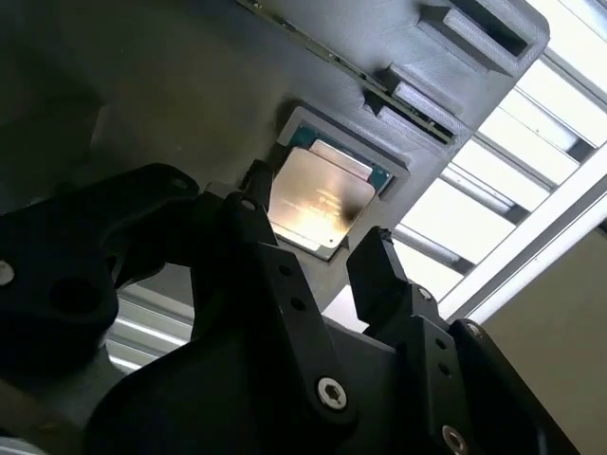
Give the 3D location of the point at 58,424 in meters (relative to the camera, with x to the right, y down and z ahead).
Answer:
(-0.035, 0.028, 0.053)

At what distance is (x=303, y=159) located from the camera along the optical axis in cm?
15.5

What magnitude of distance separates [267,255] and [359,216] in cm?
8.8

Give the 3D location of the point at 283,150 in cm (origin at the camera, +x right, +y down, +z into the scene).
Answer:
(-0.9, -3.4, 16.8)

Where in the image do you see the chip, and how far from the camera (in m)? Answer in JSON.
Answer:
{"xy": [318, 199], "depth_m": 0.164}

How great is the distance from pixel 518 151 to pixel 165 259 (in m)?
0.17

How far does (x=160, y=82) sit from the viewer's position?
152mm

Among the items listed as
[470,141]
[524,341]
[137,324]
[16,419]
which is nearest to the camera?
[16,419]

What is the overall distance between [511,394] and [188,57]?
155 mm

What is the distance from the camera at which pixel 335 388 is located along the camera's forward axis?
6.4 cm

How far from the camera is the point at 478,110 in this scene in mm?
159

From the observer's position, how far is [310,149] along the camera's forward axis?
154 mm

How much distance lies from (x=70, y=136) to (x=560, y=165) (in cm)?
22.7

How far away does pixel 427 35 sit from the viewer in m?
0.14

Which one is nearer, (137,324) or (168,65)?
(168,65)

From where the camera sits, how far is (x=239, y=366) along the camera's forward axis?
69 mm

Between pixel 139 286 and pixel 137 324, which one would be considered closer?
pixel 139 286

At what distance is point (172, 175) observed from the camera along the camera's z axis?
4.29 inches
